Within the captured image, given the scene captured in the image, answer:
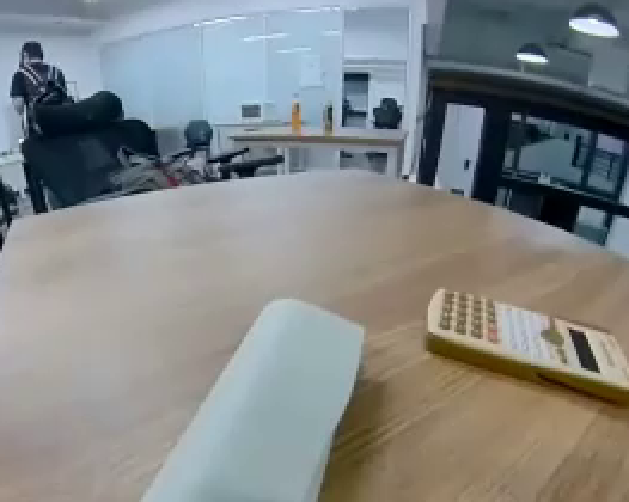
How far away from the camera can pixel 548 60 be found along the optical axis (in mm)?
5375

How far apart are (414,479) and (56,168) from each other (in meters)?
1.31

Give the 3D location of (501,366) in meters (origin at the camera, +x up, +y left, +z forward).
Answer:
(-0.071, -0.125, 0.221)

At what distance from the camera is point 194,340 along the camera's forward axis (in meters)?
0.23

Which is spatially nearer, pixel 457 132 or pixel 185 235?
pixel 185 235

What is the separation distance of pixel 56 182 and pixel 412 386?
1227mm

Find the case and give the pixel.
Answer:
(257, 400)

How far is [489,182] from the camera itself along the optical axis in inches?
35.35

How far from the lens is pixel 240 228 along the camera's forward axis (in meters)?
0.47

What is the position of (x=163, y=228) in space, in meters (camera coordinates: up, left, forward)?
(0.036, 0.200, 0.464)

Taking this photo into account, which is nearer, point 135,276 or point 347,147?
point 135,276

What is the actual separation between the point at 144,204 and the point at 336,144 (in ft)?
5.09

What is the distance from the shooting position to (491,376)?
0.22m

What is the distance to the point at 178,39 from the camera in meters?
5.00

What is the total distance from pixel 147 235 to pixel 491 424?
1.379 feet

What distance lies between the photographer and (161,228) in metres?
0.46

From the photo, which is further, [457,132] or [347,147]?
[457,132]

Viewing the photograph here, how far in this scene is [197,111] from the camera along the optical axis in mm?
5299
